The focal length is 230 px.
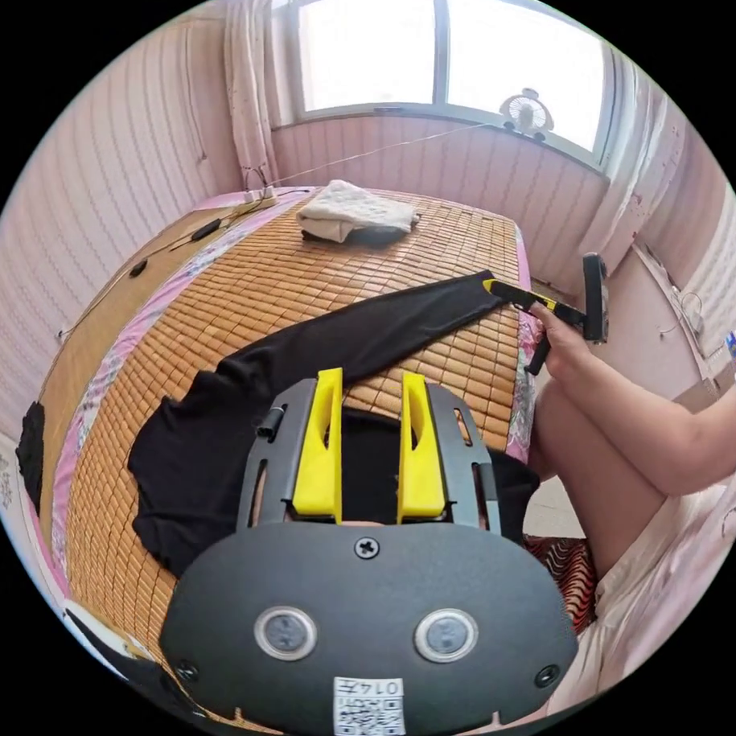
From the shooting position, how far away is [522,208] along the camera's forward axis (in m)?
1.029

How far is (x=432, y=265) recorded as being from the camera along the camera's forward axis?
1.522ft

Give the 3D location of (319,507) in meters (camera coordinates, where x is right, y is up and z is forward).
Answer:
(-0.015, -0.041, 0.060)

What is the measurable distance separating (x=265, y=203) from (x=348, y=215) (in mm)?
642

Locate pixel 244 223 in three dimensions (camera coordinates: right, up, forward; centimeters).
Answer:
(-49.0, 56.4, 70.7)

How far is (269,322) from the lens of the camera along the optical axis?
0.401 m

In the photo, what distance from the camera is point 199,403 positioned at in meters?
0.301

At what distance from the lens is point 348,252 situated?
0.506m

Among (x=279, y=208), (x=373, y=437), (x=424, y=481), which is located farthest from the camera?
(x=279, y=208)

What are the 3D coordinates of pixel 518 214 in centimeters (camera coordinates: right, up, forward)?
(97.2, 101.4, 107.4)

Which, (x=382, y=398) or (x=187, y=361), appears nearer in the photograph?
(x=382, y=398)

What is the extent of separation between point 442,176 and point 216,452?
67.27 inches

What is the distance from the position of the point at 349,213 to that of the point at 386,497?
604 millimetres

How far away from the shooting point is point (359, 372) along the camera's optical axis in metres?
0.319

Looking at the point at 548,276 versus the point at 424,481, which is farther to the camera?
the point at 548,276

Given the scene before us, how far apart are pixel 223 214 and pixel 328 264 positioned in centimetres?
83.4

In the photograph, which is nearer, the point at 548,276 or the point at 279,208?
the point at 279,208

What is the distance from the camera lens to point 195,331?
0.411 metres

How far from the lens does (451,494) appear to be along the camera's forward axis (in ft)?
0.201

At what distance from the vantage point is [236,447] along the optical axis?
0.273 meters

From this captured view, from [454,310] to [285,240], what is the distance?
51.5cm

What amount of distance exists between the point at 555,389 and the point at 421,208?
701 mm

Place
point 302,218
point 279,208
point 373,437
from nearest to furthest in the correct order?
point 373,437 → point 302,218 → point 279,208
